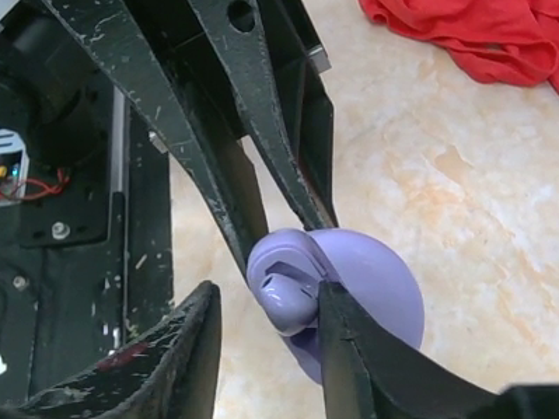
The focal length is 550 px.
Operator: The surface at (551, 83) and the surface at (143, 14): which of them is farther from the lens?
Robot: The surface at (551, 83).
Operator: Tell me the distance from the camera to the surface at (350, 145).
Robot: 488 millimeters.
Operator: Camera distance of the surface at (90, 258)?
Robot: 437 millimeters.
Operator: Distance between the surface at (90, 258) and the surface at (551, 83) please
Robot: 441 millimeters.
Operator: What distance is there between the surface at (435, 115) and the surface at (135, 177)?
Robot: 276 millimeters.
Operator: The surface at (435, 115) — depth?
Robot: 501 millimeters.
